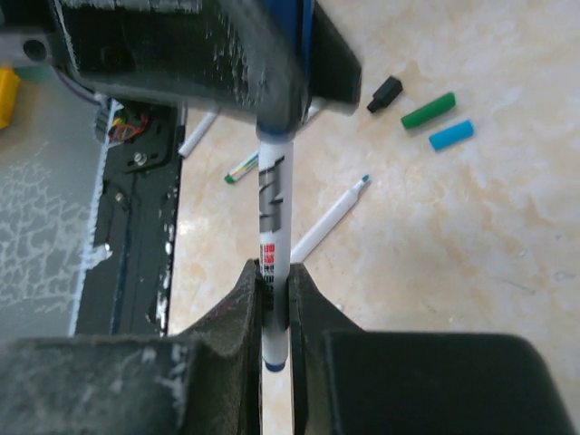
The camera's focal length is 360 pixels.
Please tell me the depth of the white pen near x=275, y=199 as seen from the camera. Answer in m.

about 0.108 m

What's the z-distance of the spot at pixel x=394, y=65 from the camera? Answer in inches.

about 12.4 in

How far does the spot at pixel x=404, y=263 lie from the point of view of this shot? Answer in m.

about 0.260 m

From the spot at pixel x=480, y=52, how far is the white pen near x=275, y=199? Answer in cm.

about 27.2 cm

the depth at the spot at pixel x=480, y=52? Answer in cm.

about 28.5 cm

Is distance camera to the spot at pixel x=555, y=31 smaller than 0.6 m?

yes

